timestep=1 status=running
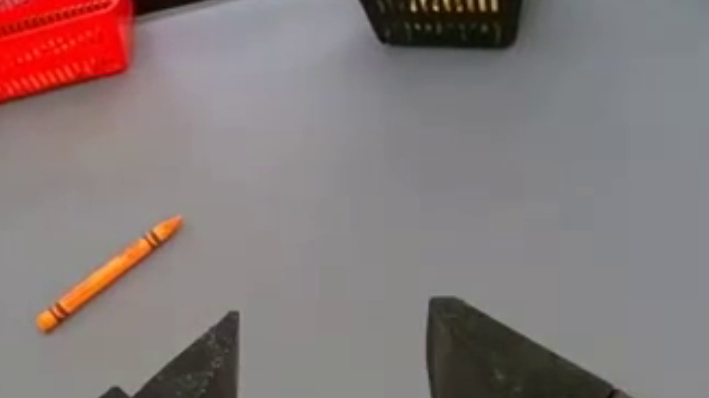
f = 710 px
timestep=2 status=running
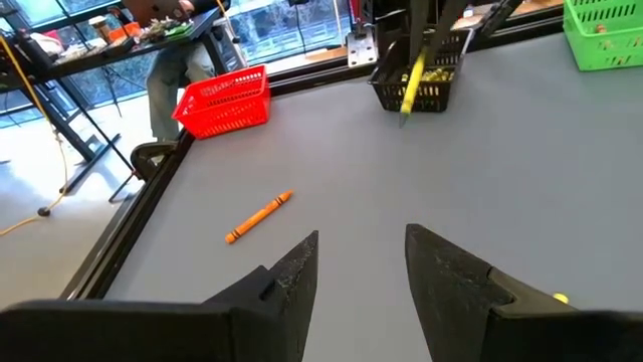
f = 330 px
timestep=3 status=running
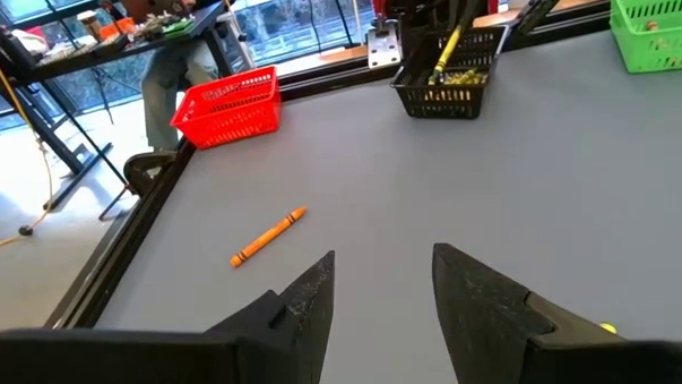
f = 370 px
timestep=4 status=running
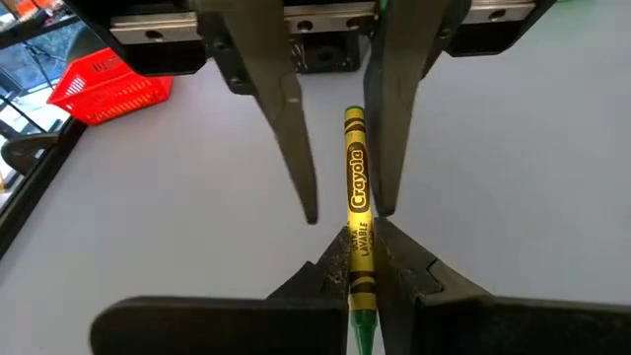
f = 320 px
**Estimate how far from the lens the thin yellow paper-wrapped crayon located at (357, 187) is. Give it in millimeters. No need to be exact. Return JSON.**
{"value_mm": 110}

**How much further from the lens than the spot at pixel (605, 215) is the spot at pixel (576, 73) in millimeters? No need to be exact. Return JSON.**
{"value_mm": 83}

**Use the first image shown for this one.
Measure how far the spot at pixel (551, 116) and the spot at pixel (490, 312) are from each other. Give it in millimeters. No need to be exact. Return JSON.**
{"value_mm": 138}

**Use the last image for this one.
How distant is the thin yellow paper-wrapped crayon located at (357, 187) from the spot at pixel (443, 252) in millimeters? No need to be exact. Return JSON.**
{"value_mm": 123}

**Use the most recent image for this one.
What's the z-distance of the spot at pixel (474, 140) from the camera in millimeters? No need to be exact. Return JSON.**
{"value_mm": 257}

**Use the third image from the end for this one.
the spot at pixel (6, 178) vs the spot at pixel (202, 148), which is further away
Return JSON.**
{"value": "spot at pixel (6, 178)"}

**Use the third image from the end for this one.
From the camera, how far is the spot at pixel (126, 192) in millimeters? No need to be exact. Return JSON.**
{"value_mm": 2136}

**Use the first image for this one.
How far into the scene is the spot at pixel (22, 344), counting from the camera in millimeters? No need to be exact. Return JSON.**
{"value_mm": 325}

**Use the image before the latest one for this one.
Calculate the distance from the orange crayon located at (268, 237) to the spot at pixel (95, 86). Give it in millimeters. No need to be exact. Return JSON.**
{"value_mm": 3754}

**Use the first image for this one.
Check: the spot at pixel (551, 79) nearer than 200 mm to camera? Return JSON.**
{"value": false}

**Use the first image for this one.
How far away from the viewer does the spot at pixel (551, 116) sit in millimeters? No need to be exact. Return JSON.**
{"value_mm": 396}

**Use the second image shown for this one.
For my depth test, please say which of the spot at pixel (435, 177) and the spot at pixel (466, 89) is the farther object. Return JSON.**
{"value": "spot at pixel (466, 89)"}

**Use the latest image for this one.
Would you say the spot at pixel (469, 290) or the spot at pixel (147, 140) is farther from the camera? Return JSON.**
{"value": "spot at pixel (147, 140)"}

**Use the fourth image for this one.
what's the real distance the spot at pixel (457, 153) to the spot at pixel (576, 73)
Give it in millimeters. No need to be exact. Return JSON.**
{"value_mm": 137}

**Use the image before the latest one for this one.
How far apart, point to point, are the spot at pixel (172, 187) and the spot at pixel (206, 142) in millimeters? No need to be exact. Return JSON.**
{"value_mm": 90}

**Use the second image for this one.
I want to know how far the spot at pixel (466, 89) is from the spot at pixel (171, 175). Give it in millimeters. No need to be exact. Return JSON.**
{"value_mm": 446}

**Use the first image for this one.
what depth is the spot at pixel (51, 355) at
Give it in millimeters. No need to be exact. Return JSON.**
{"value_mm": 317}

